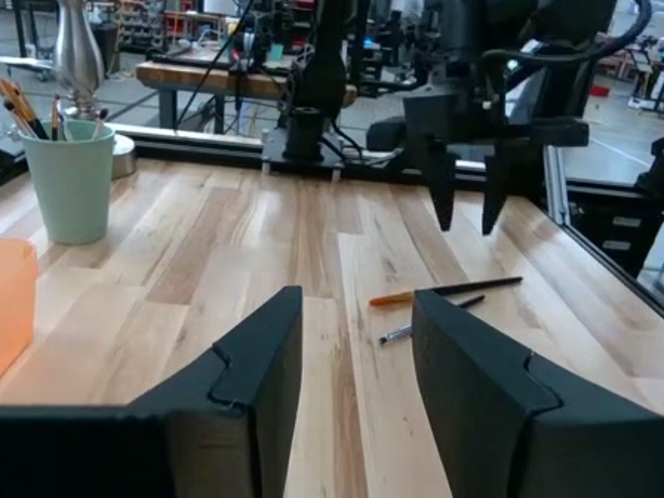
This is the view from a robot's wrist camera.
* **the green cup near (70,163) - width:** 6.9 centimeters
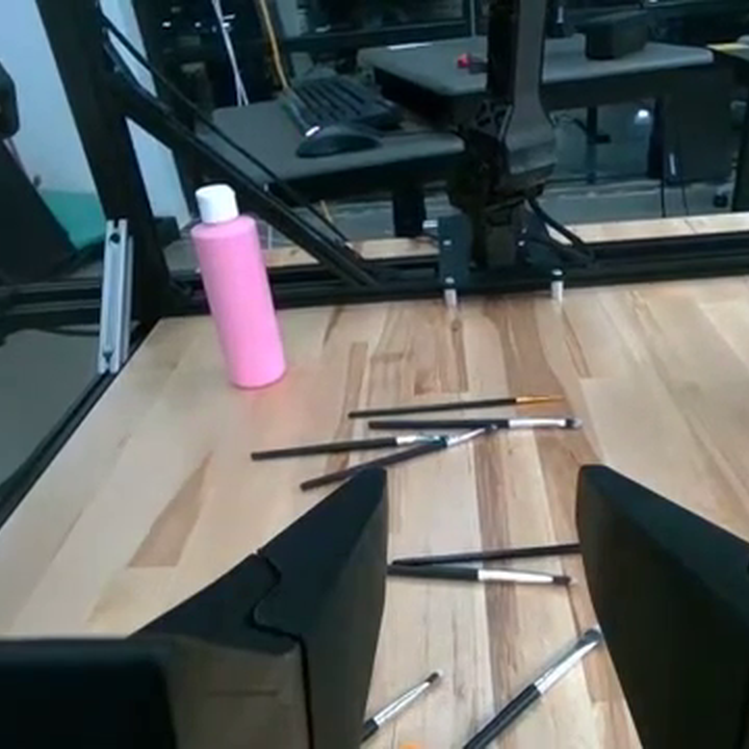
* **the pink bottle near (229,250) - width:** 4.8 centimeters
